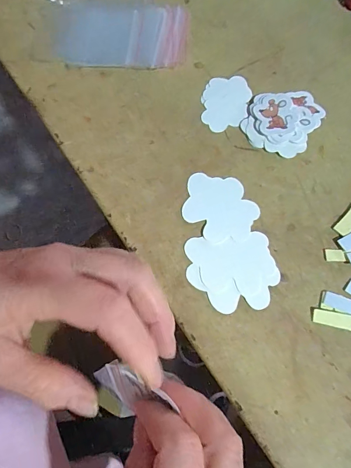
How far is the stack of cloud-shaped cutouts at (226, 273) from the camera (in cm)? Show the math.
Opposite edges: (185, 274), (280, 274)
Physical size ≈ 6.9 cm
Size in the image = 280 - 185 = 95 px
Focal length ≈ 340 px
Distance = focal length * physical size / size in the image = 340 * 6.9 / 95 = 24.7 cm
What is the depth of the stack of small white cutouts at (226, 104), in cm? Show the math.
Opposite edges: (220, 77), (220, 132)
Physical size ≈ 4.8 cm
Size in the image = 132 - 77 = 55 px
Distance = focal length * physical size / size in the image = 340 * 4.8 / 55 = 29.7 cm
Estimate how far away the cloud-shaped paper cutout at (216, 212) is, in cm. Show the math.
Opposite edges: (181, 209), (259, 209)
Physical size ≈ 6.1 cm
Size in the image = 259 - 181 = 78 px
Distance = focal length * physical size / size in the image = 340 * 6.1 / 78 = 26.6 cm
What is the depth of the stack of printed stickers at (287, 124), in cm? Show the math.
Opposite edges: (239, 124), (321, 124)
Physical size ≈ 6.9 cm
Size in the image = 321 - 239 = 82 px
Distance = focal length * physical size / size in the image = 340 * 6.9 / 82 = 28.6 cm
